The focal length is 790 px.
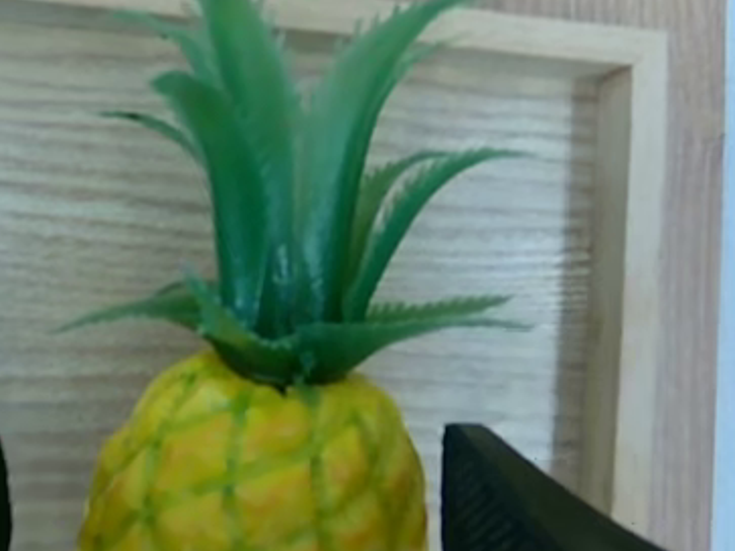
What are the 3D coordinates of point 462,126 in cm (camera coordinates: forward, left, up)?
(17.2, -2.1, 3.3)

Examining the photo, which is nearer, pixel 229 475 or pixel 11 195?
pixel 229 475

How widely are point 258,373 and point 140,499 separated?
25 millimetres

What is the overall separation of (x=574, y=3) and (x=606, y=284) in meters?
0.07

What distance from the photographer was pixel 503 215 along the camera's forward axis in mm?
173

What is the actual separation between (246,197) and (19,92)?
0.07m

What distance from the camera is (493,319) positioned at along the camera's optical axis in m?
0.17

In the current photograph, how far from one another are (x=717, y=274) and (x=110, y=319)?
0.460ft

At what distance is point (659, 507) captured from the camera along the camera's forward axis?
0.19 metres

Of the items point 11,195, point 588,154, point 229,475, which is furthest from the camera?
point 588,154

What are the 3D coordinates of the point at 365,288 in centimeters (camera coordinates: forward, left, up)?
(12.6, 0.0, -0.2)

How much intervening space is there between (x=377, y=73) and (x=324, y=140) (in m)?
0.01

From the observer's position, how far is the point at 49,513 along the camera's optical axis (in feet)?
0.51

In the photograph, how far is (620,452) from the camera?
0.533 feet

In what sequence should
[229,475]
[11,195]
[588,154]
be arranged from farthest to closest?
[588,154], [11,195], [229,475]

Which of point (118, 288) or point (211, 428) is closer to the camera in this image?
point (211, 428)

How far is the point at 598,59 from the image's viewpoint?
0.16 metres

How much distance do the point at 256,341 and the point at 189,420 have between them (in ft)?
0.05

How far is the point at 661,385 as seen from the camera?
190mm

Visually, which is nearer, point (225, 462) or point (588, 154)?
point (225, 462)

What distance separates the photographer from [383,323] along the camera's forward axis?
0.12 metres

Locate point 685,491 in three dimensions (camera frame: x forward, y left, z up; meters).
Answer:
(0.191, -0.074, -0.051)

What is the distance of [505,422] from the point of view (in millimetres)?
174
